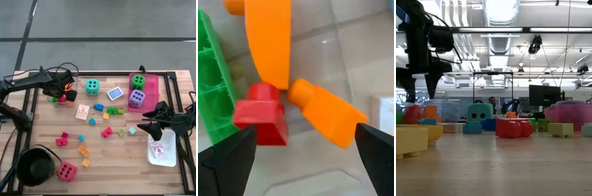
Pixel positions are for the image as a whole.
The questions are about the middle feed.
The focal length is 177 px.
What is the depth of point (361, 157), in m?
0.099
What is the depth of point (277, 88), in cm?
15.4
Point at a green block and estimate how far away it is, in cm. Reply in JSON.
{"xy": [202, 71], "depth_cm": 15.4}
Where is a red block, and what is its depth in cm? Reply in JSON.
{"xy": [261, 115], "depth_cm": 13.2}
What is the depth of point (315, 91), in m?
0.156
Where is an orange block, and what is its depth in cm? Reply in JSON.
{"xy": [327, 113], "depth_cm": 15.1}
